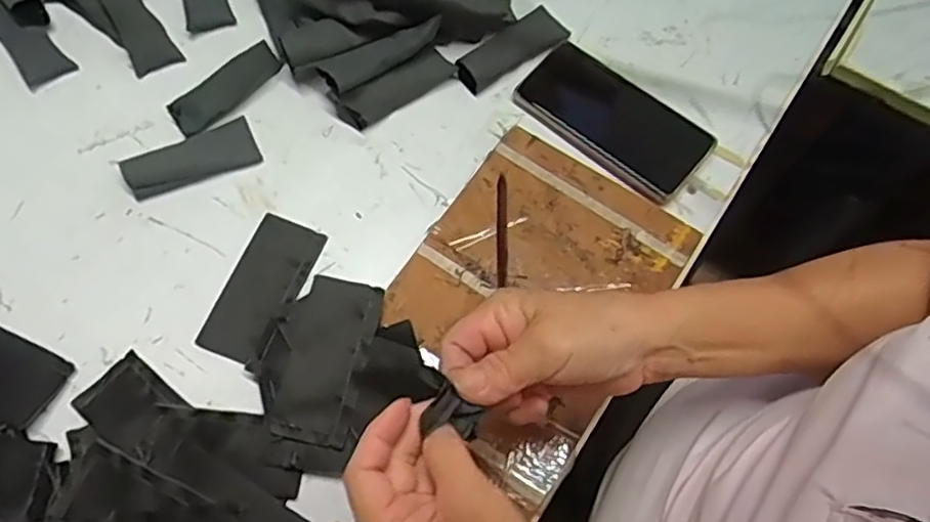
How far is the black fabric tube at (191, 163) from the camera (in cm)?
55.0
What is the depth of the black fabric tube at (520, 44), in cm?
57.6
